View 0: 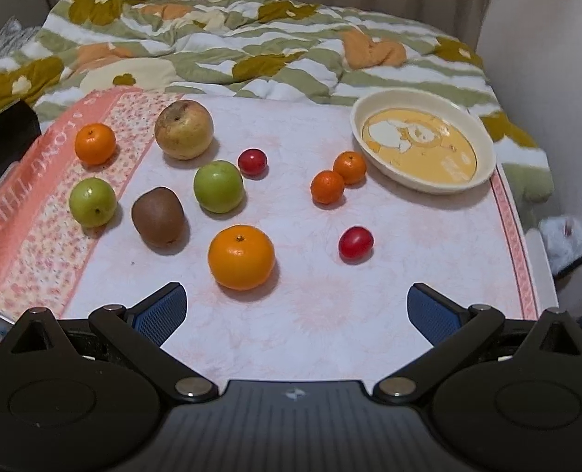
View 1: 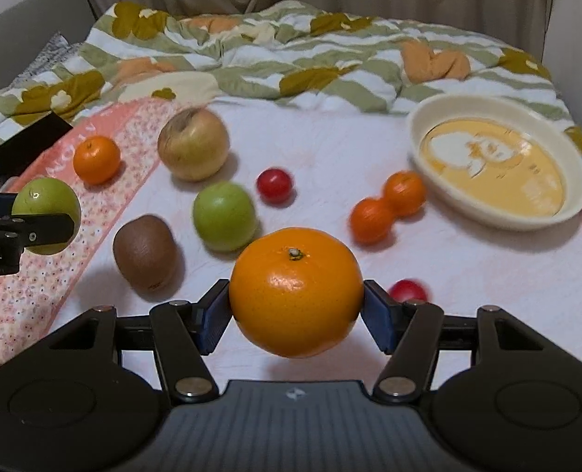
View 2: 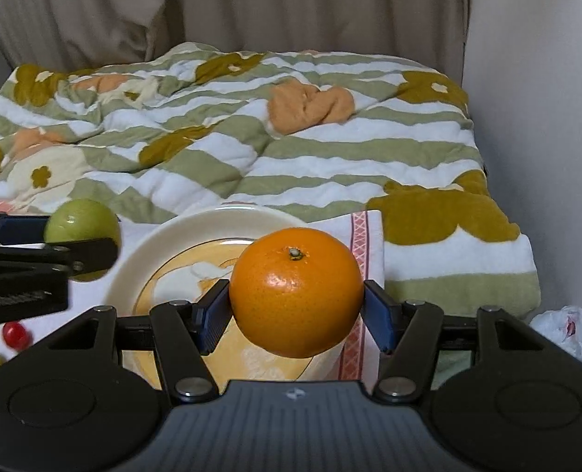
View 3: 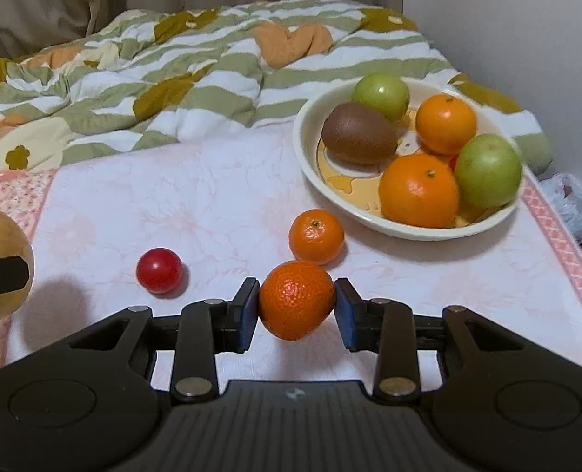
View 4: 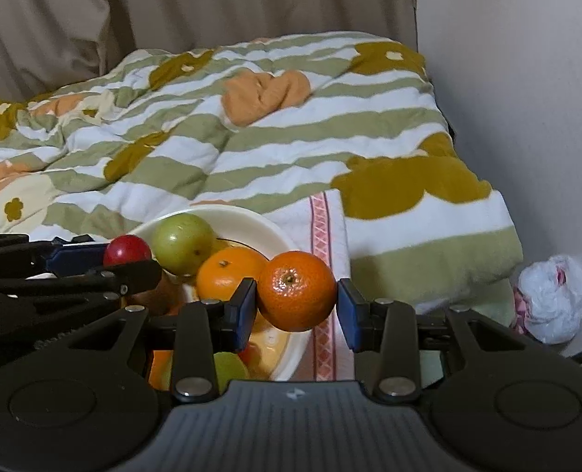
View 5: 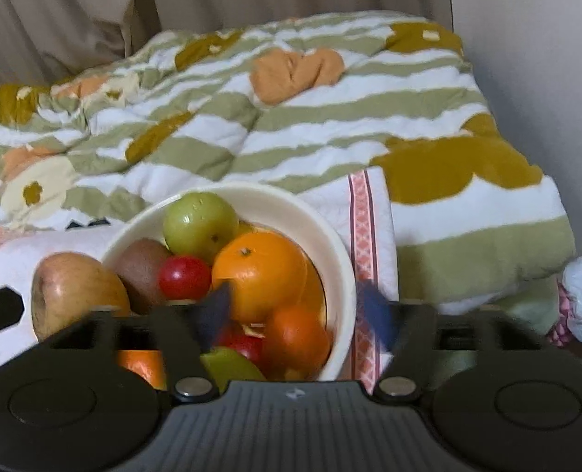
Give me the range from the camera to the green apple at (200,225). approximately 22.7 cm
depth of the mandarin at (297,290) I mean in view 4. approximately 12.7 cm
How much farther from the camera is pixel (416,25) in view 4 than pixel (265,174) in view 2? 29.8 cm
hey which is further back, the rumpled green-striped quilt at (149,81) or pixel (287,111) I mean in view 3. the rumpled green-striped quilt at (149,81)
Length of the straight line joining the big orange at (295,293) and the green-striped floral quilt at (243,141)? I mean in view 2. approximately 64.7 cm
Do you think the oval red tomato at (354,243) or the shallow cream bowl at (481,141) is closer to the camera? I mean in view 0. the oval red tomato
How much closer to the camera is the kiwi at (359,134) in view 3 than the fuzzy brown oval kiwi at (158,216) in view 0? 5.0 cm
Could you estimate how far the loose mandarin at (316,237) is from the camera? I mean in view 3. approximately 22.2 cm
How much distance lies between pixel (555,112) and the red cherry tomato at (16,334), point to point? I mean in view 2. approximately 92.2 cm
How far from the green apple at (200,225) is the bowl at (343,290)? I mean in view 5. approximately 10.3 cm
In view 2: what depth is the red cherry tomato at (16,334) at approximately 24.7 cm
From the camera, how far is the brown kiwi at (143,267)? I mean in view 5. approximately 22.1 cm
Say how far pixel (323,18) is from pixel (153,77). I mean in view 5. approximately 57.5 cm
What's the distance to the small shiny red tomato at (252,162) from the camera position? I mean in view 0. approximately 37.9 cm
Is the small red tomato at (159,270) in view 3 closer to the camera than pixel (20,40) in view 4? yes
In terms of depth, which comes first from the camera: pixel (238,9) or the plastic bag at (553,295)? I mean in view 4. the plastic bag at (553,295)
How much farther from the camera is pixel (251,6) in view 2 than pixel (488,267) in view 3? 87.8 cm
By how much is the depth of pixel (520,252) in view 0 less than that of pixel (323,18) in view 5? 63.6 cm
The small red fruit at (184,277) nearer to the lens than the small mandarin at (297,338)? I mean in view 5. no
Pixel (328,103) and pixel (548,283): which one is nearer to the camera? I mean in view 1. pixel (548,283)
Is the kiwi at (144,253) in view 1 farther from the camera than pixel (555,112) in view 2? no
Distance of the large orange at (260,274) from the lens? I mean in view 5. approximately 19.2 cm
